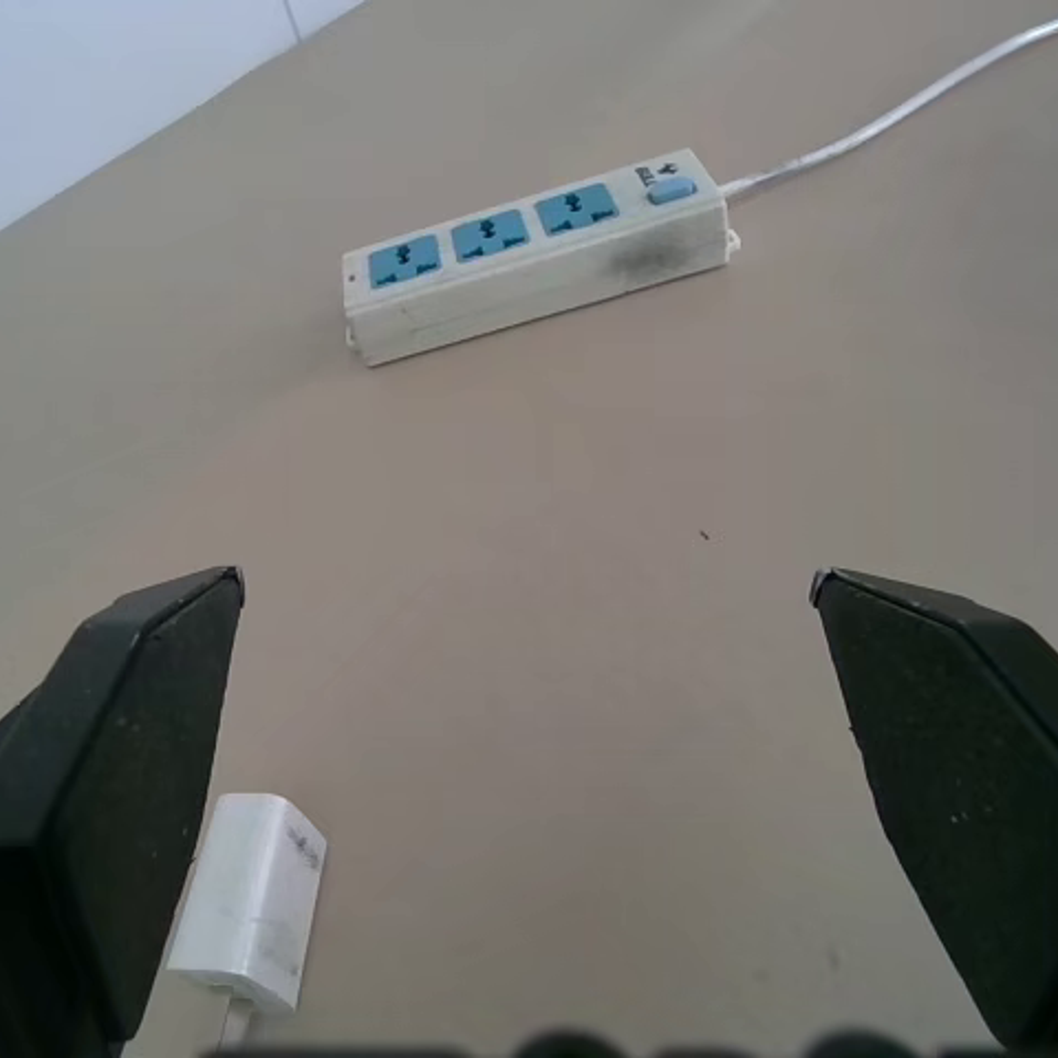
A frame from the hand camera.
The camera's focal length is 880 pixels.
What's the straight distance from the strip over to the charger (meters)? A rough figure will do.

Around 0.28 m

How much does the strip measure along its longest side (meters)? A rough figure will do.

Around 0.17 m

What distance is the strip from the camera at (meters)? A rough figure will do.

Around 0.38 m

